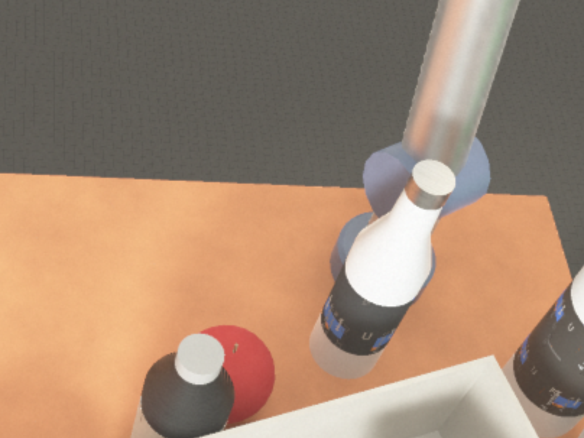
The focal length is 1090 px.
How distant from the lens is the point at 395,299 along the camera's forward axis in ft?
2.628

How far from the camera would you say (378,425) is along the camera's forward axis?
2.670 ft

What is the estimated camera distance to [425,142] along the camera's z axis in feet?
2.656

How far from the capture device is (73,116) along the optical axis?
1971 mm

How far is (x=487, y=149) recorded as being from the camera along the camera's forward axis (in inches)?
84.87

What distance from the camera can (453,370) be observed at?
780 mm

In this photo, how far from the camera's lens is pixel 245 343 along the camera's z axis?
815mm
